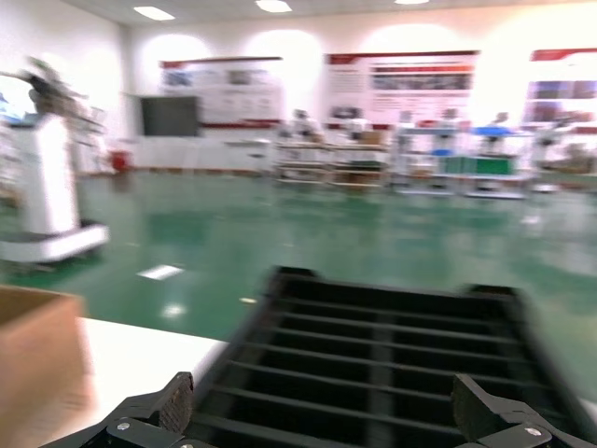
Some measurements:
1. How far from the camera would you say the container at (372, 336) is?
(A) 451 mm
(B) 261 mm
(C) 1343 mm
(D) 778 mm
(A)
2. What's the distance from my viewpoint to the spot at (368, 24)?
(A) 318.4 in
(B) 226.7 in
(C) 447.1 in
(B)
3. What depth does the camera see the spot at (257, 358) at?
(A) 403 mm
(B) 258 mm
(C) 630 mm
(A)
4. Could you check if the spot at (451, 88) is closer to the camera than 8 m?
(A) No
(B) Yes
(B)
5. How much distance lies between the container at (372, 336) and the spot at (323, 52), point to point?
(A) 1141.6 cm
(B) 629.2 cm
(B)
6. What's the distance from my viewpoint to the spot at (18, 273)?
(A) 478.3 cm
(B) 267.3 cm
(B)
